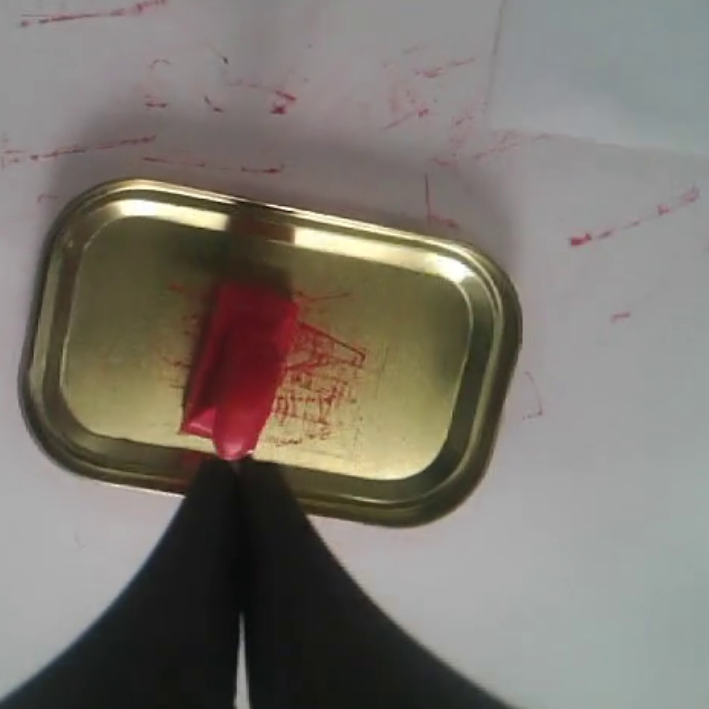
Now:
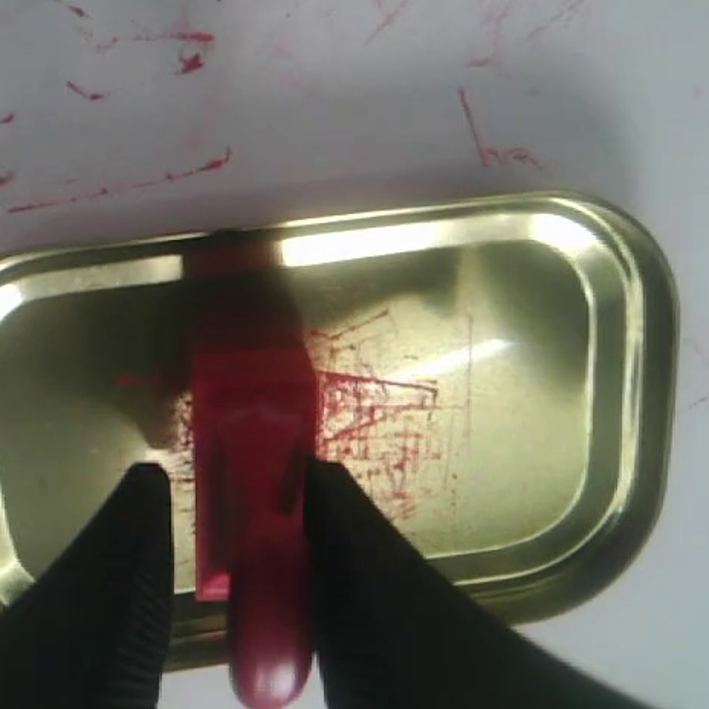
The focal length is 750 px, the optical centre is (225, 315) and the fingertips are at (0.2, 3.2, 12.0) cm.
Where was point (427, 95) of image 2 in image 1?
[406, 171]
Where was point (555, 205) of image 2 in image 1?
[463, 257]
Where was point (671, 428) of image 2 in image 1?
[503, 426]
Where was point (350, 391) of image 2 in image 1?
[311, 339]
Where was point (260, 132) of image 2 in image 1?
[304, 160]
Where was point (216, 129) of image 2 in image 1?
[281, 150]
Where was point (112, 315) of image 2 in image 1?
[179, 241]
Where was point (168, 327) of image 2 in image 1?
[211, 261]
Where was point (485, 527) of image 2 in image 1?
[371, 462]
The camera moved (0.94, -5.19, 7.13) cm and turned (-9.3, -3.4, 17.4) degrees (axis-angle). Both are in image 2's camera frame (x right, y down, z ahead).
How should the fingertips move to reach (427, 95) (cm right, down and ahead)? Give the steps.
Same point in image 1: (406, 171)
Lens distortion: small
Without the rotation = (406, 171) rotated by (9.3, 3.4, -17.4) degrees = (390, -21)
Shift in y = -21 - 95 = -116 px
Pixels from centre = -21 - 315 = -336 px
Depth = (focal length * move down - pixels from centre * move ahead) / shift = (750 * (-5.19) - (-336) * 7.13) / (-116) = (-3892.5 - (-2395.68)) / (-116) = -1496.82 / (-116) = 12.9 cm
Right of the camera = (x - centre x) * depth / focal length = (427 - 225) * 12.9 / 750 = 3.5 cm
Down from the camera = (y - centre y) * depth / focal length = (95 - 315) * 12.9 / 750 = -3.8 cm
From the fingertips = (right, down, depth) - fingertips = (3.5, -3.8, 12.9) - (0.2, 3.2, 12.0) = (3.3, -7.0, 0.9) cm
Between the fingers? no
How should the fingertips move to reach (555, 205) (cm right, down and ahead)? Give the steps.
Same point in image 1: (463, 257)
Lens distortion: small
Without the rotation = (463, 257) rotated by (9.3, 3.4, -17.4) degrees = (473, 51)
Shift in y = 51 - 205 = -154 px
Pixels from centre = 51 - 315 = -264 px
Depth = (focal length * move down - pixels from centre * move ahead) / shift = (750 * (-5.19) - (-264) * 7.13) / (-154) = (-3892.5 - (-1882.32)) / (-154) = -2010.18 / (-154) = 13.1 cm
Right of the camera = (x - centre x) * depth / focal length = (555 - 225) * 13.1 / 750 = 5.8 cm
Down from the camera = (y - centre y) * depth / focal length = (205 - 315) * 13.1 / 750 = -1.9 cm
From the fingertips = (right, down, depth) - fingertips = (5.8, -1.9, 13.1) - (0.2, 3.2, 12.0) = (5.6, -5.1, 1.1) cm
Between the fingers? no
